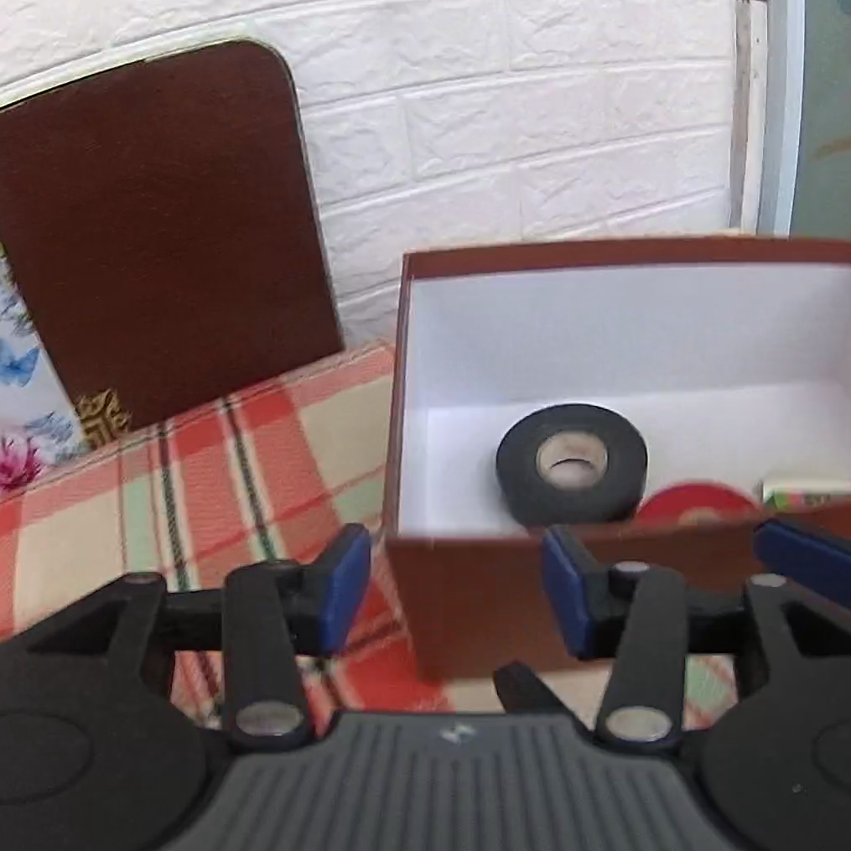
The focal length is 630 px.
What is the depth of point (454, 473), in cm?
32.8
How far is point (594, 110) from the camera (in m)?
0.494
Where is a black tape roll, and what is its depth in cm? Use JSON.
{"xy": [569, 463], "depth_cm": 31.2}
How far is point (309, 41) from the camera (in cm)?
35.9
